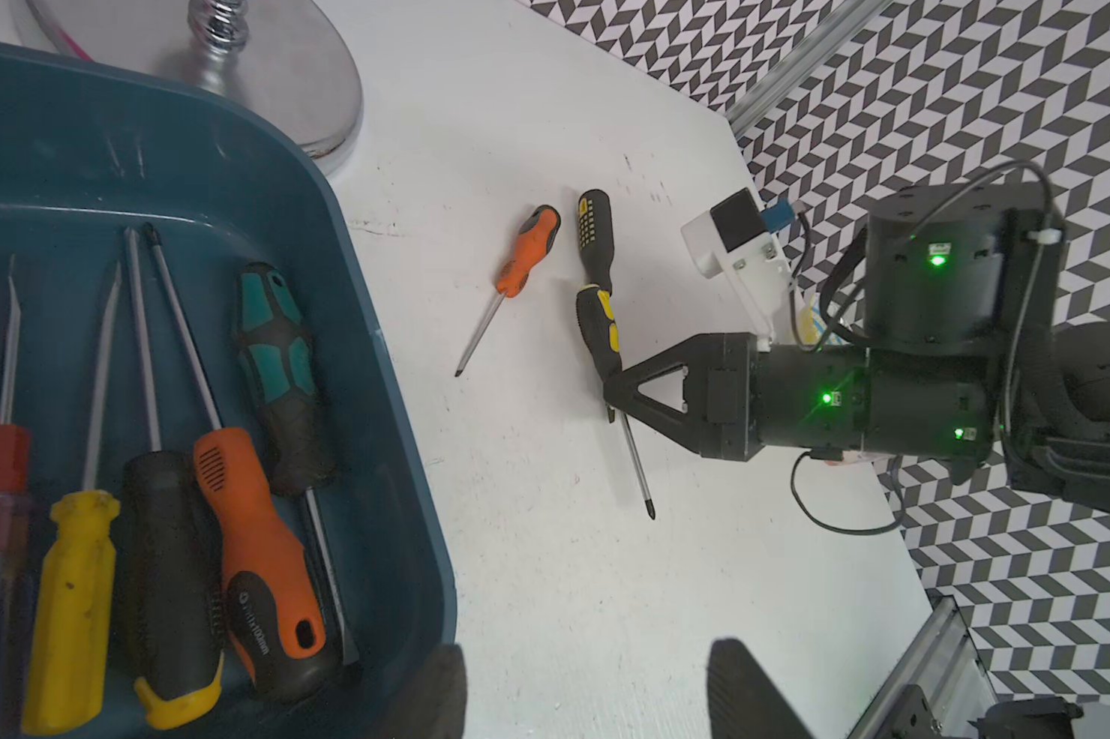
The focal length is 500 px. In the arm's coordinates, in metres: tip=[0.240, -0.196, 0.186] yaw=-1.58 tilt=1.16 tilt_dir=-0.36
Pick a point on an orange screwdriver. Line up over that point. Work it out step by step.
Orange screwdriver: pixel (268, 590)
Spot straight below the gripper: (329, 676)
Offset right in the image: about -0.028 m
Offset up in the image: about 0.025 m
Image right, in the arm's axes = (cos(yaw), sin(yaw)) = (cos(-1.58), sin(-1.58)) = (-0.009, -1.000)
Image up, in the arm's axes = (-sin(yaw), cos(yaw)) = (1.000, -0.009)
Move = offset right * image right + offset up * image up = -0.028 * (-0.009, -1.000) + 0.025 * (1.000, -0.009) = (0.025, 0.028) m
Goal = tip + move = (0.240, -0.196) + (0.025, 0.028) = (0.265, -0.168) m
Distance to move = sqrt(0.025^2 + 0.028^2) = 0.038 m
Lined up to begin with (within 0.02 m)? 0.038 >= 0.02, so no
